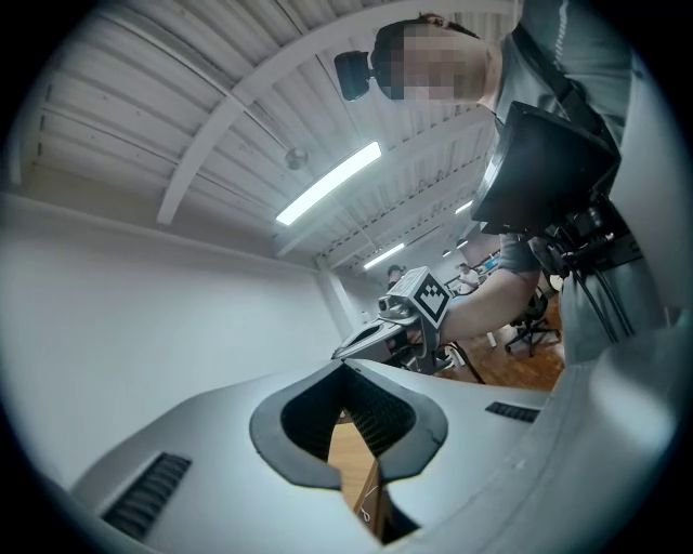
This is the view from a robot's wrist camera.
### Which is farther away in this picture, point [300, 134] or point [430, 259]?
point [430, 259]

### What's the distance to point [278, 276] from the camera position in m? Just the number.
2.35

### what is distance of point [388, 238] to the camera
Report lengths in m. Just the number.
4.28

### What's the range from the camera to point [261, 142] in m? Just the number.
1.13

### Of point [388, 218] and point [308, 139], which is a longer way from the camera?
point [388, 218]

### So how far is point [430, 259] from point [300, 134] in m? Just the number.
4.54

